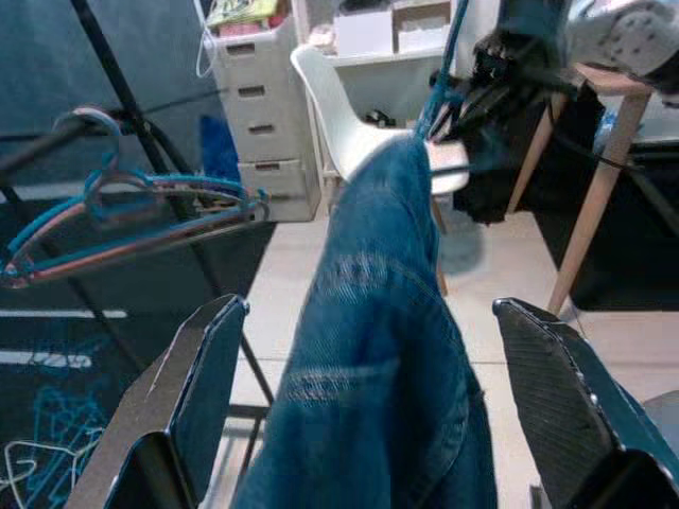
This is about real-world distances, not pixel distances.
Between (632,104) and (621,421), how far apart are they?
3.087 ft

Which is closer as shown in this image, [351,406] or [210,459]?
[210,459]

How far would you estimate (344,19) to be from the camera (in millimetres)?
1302

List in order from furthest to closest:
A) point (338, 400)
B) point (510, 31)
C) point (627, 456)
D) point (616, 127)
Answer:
point (616, 127) > point (510, 31) > point (338, 400) > point (627, 456)

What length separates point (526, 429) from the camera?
0.309 feet

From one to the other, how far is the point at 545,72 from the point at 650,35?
0.08 m

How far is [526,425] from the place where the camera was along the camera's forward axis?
0.309 feet

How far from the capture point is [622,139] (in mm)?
859

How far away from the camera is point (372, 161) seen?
0.20 metres

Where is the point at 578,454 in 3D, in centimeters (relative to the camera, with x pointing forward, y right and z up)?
(7.3, 4.0, -3.4)

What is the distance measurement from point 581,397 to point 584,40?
359 millimetres

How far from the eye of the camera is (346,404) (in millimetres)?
126

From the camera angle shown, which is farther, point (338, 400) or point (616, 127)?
point (616, 127)

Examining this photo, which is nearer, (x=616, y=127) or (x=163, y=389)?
(x=163, y=389)

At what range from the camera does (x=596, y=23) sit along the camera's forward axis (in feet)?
1.08

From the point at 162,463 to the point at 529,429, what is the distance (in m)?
0.07

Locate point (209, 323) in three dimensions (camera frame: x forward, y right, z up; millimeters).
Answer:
(90, -28, -15)

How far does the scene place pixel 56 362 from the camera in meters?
1.29

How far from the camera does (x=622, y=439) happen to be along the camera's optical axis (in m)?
0.07

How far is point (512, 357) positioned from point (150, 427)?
80 millimetres

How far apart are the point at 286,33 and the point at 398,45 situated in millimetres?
405

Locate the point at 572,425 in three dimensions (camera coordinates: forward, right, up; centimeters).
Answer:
(7.5, 4.0, -3.0)

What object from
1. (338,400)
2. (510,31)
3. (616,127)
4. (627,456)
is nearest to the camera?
(627,456)
